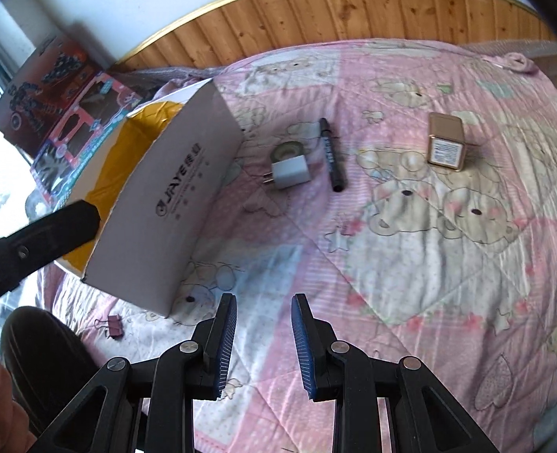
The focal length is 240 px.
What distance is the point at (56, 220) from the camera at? 2.6 in
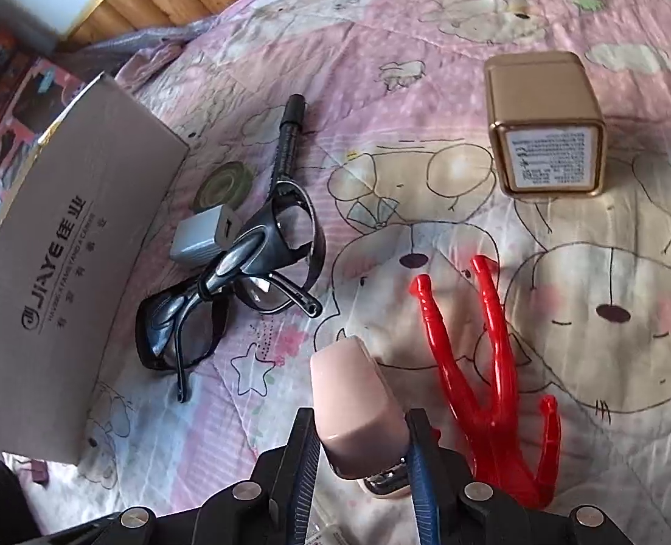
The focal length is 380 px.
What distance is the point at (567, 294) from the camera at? 4.9 in
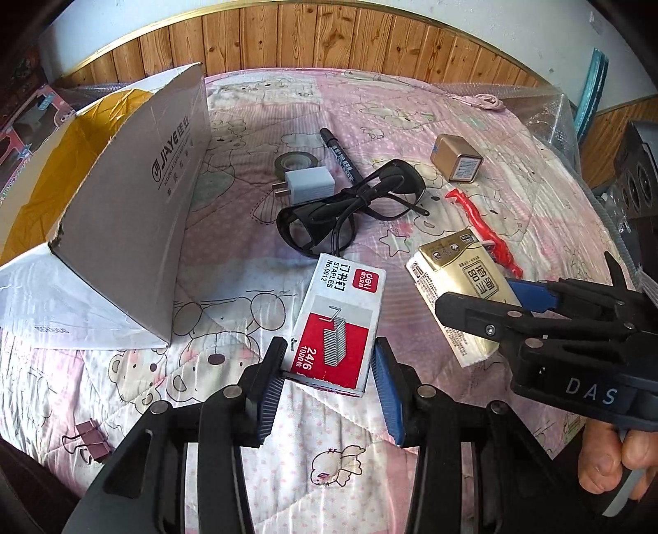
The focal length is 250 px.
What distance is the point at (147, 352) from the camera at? 5.8 in
